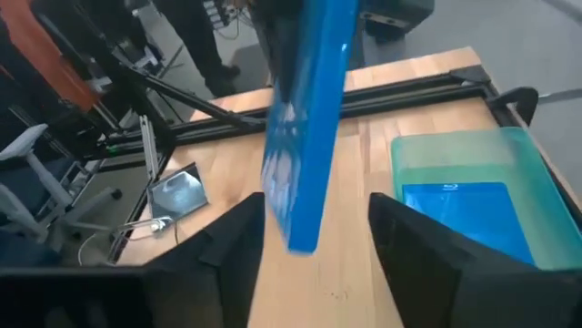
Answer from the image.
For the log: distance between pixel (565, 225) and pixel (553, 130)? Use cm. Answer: 148.6 cm
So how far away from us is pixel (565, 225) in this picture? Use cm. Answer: 33.5 cm
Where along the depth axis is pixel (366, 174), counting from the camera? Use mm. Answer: 522 mm
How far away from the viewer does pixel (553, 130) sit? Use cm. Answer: 143.0 cm
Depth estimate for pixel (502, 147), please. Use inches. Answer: 17.4 in
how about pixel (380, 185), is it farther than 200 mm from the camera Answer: yes
